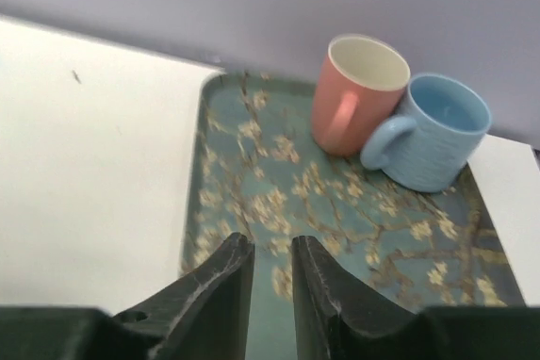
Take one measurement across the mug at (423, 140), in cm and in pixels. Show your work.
Actual span ≈ 12.4 cm
Edges: (396, 181), (462, 84)
Apparent span = sqrt((462 - 396)^2 + (181 - 84)^2) = 117 px
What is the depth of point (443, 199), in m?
0.44
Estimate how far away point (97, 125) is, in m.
0.41
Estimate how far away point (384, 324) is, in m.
0.07
